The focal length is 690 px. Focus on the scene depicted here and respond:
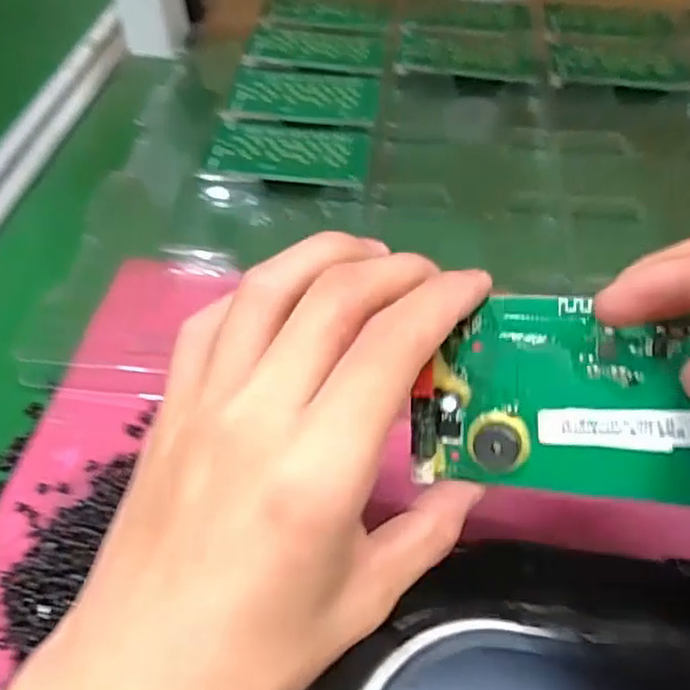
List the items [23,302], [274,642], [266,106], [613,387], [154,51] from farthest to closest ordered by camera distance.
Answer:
[154,51]
[266,106]
[23,302]
[613,387]
[274,642]

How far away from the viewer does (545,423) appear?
208 mm

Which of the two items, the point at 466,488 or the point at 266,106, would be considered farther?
the point at 266,106

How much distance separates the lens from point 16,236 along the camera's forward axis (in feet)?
1.396

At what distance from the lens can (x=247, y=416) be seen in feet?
0.551

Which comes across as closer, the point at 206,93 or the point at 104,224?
the point at 104,224

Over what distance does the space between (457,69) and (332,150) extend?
0.139 meters

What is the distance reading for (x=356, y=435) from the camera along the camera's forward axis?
0.163 m

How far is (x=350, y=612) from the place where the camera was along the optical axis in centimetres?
18.2

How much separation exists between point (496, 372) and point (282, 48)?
0.419m

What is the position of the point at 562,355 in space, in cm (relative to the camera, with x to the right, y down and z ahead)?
(6.4, 0.3, 20.3)

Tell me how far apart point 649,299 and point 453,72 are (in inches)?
15.30

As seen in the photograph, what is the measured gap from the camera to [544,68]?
1.710 ft

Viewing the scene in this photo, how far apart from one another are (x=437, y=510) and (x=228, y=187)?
28.8 centimetres

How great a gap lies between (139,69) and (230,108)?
108mm

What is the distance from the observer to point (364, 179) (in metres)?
0.433

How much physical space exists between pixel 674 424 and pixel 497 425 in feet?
0.162

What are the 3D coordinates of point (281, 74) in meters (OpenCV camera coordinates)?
(-0.048, -0.202, 0.516)

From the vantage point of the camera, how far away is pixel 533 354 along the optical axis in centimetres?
20.6

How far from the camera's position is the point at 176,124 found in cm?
47.1

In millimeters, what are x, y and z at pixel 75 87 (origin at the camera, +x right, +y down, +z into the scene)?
(-208, -199, 533)

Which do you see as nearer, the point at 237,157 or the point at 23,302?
the point at 23,302

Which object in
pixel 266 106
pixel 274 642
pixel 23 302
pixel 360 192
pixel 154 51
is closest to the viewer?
pixel 274 642
